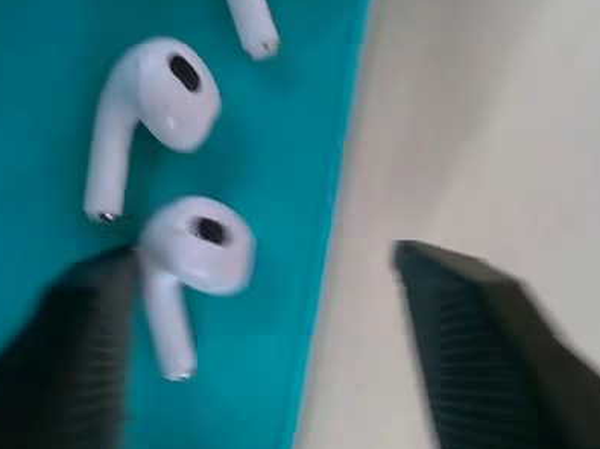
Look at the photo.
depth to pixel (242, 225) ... 0.106m.
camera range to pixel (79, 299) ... 0.079m.
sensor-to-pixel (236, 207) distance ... 0.116m.
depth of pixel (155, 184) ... 0.110m.
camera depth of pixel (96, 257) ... 0.096m.
